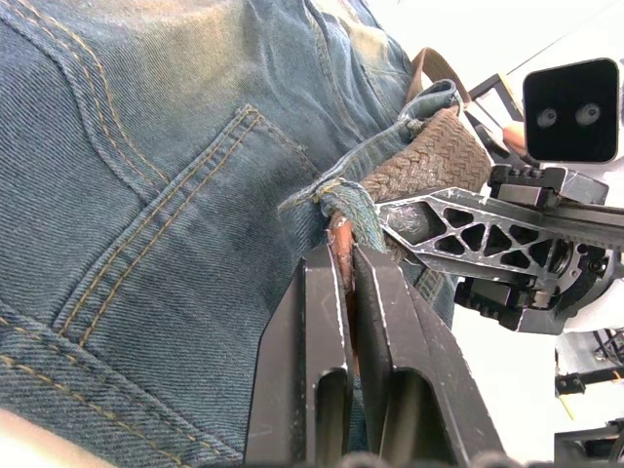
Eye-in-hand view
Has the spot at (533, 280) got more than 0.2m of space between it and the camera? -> No
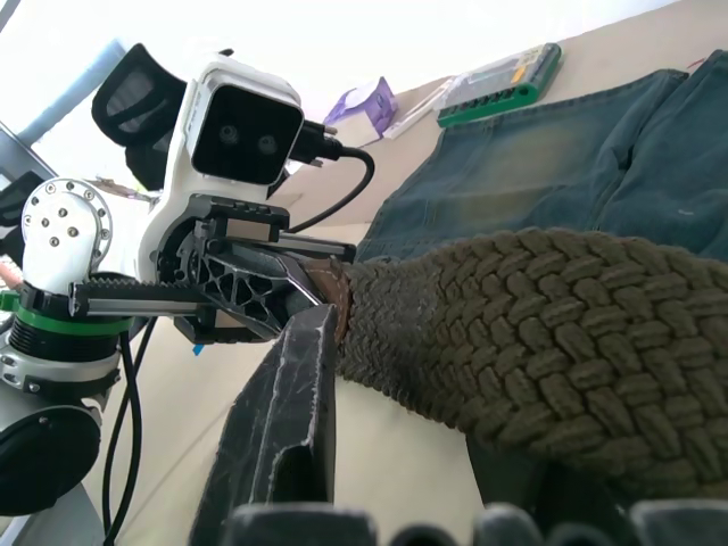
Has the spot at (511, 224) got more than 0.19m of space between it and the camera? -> Yes
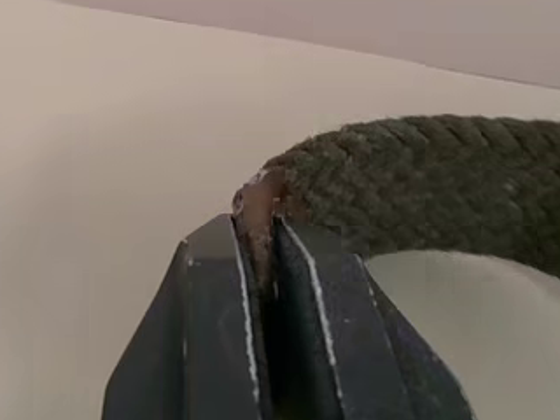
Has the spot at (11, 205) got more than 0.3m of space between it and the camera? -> No
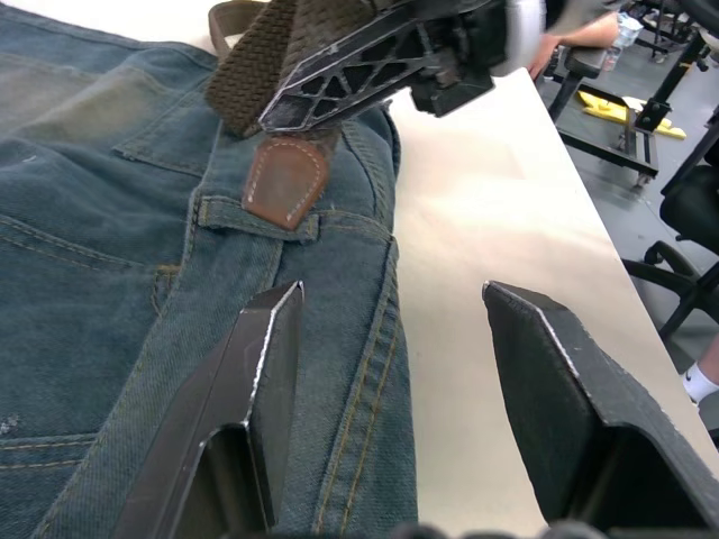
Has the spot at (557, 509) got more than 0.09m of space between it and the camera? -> No
